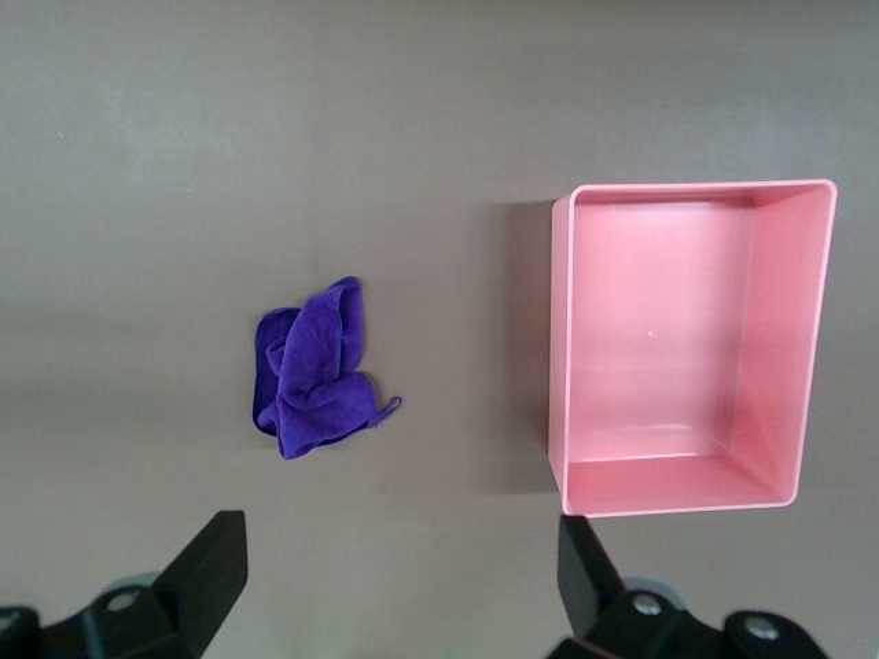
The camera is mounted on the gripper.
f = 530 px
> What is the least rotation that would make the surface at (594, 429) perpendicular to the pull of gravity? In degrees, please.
1
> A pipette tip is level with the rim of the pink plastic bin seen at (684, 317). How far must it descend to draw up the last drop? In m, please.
0.10
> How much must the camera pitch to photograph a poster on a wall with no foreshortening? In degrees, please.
78
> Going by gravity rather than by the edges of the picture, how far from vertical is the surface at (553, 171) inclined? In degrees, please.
90
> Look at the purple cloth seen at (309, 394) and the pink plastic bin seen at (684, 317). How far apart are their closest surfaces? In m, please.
0.16
